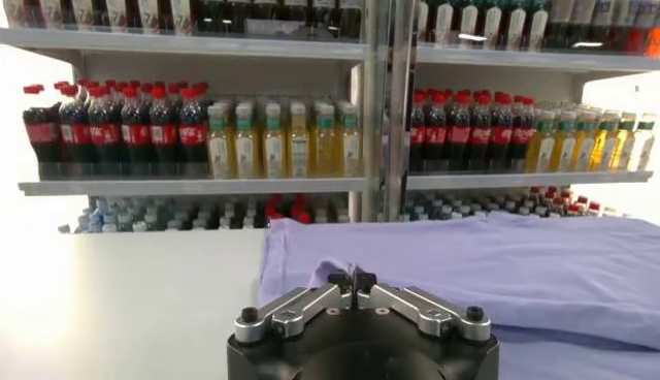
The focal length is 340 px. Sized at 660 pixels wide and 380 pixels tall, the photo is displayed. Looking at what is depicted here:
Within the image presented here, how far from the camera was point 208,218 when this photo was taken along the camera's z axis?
1065mm

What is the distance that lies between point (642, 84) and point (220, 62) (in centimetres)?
146.8

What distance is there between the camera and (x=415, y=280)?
31.8 centimetres

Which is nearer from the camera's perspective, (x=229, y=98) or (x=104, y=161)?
(x=104, y=161)

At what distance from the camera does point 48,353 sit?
0.222 metres

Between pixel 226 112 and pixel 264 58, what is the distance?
36.0cm

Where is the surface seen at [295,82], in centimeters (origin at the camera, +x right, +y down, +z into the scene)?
(-12.5, -40.8, 122.6)

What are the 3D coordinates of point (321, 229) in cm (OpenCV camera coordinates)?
(-1.1, 4.2, 42.4)

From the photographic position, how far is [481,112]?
1.005 m

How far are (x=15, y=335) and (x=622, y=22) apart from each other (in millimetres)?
1488

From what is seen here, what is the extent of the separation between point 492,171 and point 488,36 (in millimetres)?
395

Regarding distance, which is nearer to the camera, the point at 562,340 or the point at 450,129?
the point at 562,340

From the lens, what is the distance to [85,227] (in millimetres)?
1008

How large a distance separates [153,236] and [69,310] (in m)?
0.136

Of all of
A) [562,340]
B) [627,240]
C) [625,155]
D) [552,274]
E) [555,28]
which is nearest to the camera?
[562,340]

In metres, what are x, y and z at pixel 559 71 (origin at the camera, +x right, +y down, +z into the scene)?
(0.928, -0.499, 1.363)

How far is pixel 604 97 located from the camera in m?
1.322

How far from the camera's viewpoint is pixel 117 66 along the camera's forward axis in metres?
1.137

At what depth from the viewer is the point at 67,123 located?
0.834 metres

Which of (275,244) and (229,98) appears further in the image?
(229,98)

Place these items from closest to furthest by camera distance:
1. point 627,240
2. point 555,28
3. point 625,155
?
1. point 627,240
2. point 555,28
3. point 625,155

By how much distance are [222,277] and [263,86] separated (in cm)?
101.8

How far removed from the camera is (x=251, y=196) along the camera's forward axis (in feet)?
3.827
